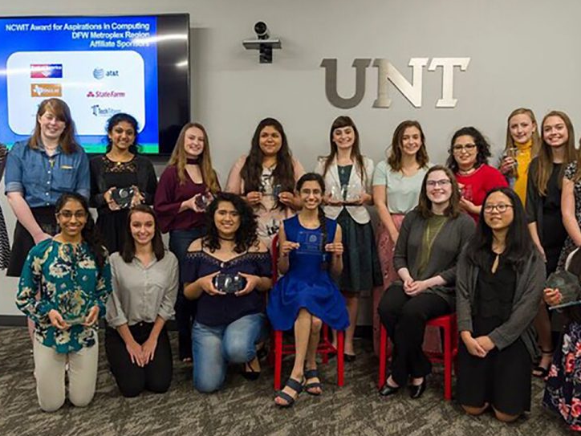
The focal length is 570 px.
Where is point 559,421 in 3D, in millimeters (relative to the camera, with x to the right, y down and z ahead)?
(1289, 976, 2695)

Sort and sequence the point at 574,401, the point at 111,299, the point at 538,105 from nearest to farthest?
the point at 574,401 → the point at 111,299 → the point at 538,105

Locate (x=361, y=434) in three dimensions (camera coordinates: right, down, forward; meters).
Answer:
(0.32, 0.99, 2.59)

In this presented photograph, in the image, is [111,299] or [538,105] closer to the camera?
[111,299]

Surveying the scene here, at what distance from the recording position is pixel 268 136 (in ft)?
11.5

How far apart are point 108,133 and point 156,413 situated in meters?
1.61

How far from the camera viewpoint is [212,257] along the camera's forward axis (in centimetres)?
310

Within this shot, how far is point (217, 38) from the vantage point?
403 cm

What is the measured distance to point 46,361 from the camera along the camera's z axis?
283 centimetres

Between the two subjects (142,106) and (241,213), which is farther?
(142,106)

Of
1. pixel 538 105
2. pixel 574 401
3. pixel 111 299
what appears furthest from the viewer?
pixel 538 105

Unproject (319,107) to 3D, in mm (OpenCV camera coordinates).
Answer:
(209, -784, 4014)

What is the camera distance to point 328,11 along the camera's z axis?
3.93 metres

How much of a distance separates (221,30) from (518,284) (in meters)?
2.64

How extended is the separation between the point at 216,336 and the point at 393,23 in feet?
7.97

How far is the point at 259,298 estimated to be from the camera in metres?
3.20

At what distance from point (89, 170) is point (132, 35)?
3.78 ft

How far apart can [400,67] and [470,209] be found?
123 cm

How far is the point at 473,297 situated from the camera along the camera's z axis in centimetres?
280

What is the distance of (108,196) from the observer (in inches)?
129

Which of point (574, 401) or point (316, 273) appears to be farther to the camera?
point (316, 273)

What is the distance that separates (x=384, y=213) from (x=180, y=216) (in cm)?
123

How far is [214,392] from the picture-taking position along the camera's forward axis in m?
3.05
